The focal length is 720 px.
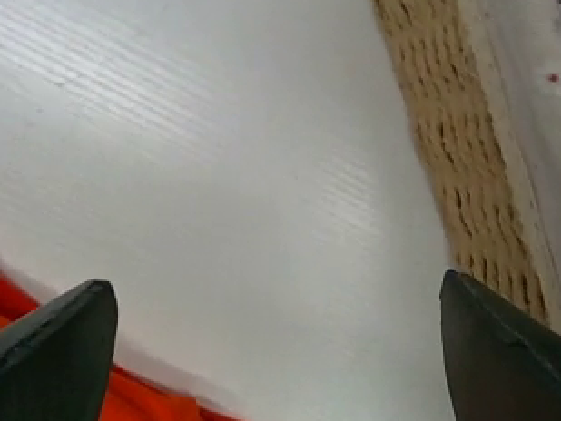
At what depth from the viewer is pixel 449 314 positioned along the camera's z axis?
5.57 inches

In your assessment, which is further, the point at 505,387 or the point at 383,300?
the point at 383,300

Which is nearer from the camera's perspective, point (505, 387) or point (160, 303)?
point (505, 387)

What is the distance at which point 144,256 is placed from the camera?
37.3 centimetres

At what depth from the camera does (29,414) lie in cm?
10.3

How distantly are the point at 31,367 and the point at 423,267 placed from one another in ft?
0.956

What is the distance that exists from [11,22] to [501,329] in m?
0.331

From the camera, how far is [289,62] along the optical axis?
0.369 metres

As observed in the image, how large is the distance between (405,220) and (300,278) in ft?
0.205

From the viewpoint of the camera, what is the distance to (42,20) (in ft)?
1.209

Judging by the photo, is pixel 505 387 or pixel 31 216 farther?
pixel 31 216

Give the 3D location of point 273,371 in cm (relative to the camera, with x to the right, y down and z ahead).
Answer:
(-0.4, 8.4, 37.5)

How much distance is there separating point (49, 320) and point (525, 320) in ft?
0.251

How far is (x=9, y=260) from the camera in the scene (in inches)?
14.69

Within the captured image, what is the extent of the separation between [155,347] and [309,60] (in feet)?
0.552

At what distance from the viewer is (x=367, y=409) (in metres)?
0.376

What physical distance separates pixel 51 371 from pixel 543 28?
0.130 metres

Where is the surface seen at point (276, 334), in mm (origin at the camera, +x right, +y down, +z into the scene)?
(-2, 65, 375)

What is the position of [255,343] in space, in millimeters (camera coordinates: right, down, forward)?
(-13, 69, 375)

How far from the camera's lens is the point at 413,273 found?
37.3cm

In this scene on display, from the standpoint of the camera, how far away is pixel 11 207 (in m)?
0.372
